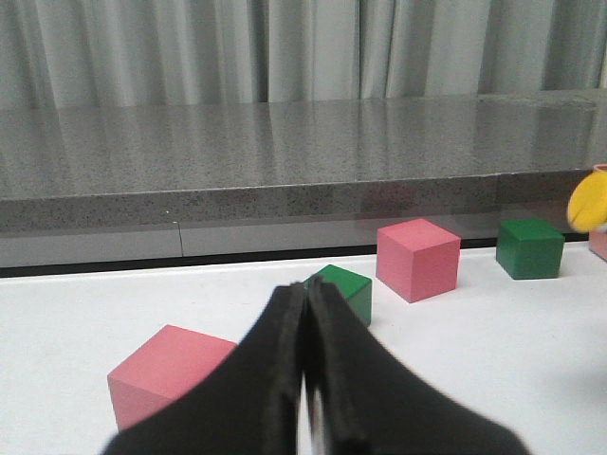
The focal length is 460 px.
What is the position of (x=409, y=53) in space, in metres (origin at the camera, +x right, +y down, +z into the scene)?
(0.246, -0.359, 1.096)

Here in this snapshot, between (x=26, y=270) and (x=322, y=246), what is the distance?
1.144 ft

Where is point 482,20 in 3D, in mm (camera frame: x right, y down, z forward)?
(406, -425, 1069)

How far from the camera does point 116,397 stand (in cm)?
30.5

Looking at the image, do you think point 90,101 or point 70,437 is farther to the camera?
point 90,101

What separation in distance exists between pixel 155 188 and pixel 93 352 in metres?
0.185

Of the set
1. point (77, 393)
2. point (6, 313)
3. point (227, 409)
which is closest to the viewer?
point (227, 409)

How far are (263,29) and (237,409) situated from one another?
1.085 m

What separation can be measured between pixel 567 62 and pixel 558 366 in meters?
1.005

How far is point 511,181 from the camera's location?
1.758 feet

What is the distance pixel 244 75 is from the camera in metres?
1.070

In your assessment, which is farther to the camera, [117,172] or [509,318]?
[117,172]

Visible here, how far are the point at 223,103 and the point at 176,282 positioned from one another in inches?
26.09

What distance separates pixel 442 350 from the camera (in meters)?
0.400

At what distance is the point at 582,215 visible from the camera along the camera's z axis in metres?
0.293

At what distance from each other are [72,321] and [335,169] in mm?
327

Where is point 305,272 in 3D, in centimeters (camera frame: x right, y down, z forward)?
(0.2, 7.5, 52.7)

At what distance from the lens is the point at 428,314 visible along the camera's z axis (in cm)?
44.8

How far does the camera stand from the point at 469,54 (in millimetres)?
1105

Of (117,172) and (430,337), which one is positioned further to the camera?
(117,172)

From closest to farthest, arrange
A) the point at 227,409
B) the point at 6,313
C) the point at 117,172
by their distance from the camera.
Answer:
the point at 227,409 < the point at 6,313 < the point at 117,172

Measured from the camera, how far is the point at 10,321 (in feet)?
1.500

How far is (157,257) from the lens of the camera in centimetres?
55.5
